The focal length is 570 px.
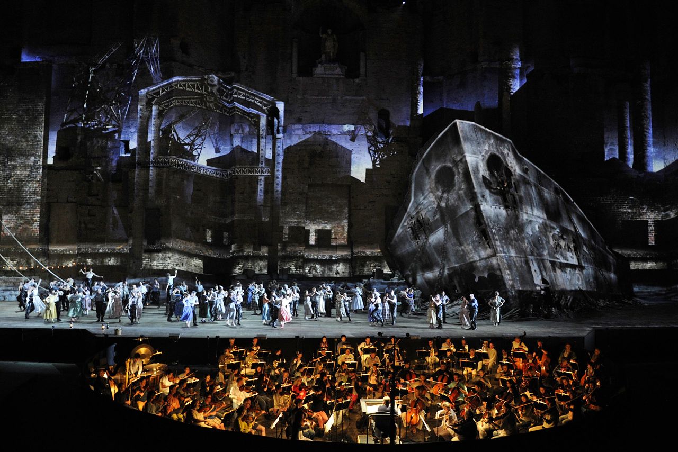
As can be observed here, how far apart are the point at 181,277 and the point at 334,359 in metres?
16.3

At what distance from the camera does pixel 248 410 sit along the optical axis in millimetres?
7277

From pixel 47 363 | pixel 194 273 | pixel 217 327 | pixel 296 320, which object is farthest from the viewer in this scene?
pixel 194 273

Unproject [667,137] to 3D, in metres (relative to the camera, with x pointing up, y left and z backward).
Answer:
(5.01, -18.54, -31.89)

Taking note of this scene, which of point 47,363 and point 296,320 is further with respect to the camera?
point 296,320

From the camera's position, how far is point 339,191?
29516 mm

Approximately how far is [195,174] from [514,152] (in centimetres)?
1557

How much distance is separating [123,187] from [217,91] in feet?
21.4

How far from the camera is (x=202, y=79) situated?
86.1ft

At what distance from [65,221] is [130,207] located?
3.41 m

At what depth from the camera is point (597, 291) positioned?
21703mm

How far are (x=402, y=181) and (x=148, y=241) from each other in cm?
1295

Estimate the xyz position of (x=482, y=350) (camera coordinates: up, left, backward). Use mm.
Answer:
(-2431, -2793, -11016)

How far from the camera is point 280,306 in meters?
15.8

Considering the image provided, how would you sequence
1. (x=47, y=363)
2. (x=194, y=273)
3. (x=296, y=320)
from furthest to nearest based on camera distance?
1. (x=194, y=273)
2. (x=296, y=320)
3. (x=47, y=363)

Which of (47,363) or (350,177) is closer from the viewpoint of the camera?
(47,363)

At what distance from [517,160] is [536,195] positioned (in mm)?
1480

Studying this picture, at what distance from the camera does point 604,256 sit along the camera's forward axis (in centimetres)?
2344

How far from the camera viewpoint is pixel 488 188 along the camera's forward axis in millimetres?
17922

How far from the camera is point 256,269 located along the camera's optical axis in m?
28.1

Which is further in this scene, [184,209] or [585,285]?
[184,209]

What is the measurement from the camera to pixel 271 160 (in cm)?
2859

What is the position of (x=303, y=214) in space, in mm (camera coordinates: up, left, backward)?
(585, 1836, -29031)
